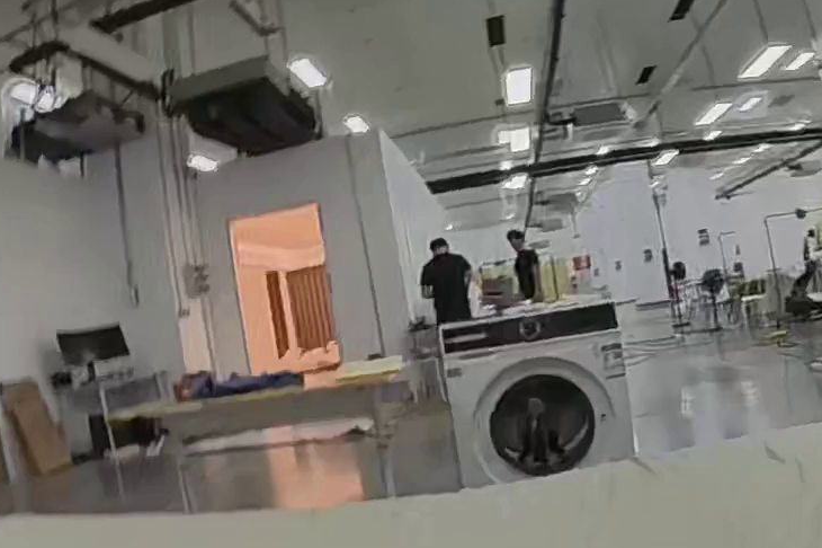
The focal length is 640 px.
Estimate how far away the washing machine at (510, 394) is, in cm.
211.5
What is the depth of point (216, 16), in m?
7.38
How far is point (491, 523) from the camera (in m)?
0.92
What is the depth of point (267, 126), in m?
6.54
